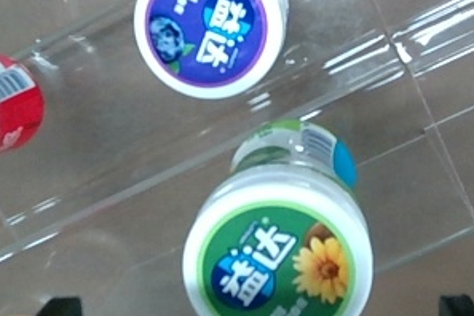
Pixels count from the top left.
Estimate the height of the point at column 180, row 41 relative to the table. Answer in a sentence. The point at column 180, row 41 is 17.0cm above the table.
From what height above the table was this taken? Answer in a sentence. The camera is 39.2cm above the table.
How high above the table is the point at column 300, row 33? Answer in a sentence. Relative to the table, the height of the point at column 300, row 33 is 0.0cm.
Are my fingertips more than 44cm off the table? No
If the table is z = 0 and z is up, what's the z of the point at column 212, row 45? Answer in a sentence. The point at column 212, row 45 is 17.0cm above the table.
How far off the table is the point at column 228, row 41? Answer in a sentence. Relative to the table, the height of the point at column 228, row 41 is 17.0cm.
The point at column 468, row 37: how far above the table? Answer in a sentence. Measured up from the table, the point at column 468, row 37 is at 0.0cm.
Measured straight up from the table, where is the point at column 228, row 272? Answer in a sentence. Relative to the table, the height of the point at column 228, row 272 is 23.2cm.
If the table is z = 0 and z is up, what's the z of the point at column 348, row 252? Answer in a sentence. Measured up from the table, the point at column 348, row 252 is at 23.0cm.
